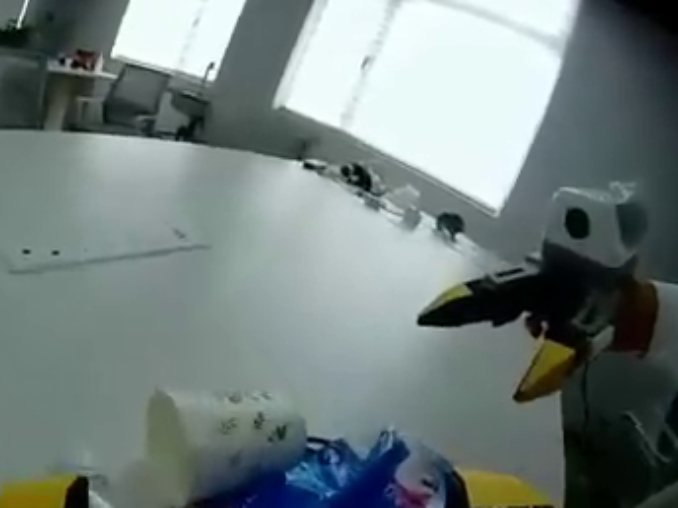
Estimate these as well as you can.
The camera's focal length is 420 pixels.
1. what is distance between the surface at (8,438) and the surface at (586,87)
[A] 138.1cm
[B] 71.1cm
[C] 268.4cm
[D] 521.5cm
C
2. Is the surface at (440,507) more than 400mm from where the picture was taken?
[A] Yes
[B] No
B
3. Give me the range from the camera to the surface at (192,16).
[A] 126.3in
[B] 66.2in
A
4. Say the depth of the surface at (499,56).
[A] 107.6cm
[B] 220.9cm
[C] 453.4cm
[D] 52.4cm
B
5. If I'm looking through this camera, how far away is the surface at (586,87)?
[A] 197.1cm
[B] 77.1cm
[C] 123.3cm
A
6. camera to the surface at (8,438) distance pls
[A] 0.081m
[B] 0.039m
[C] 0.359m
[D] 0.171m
D
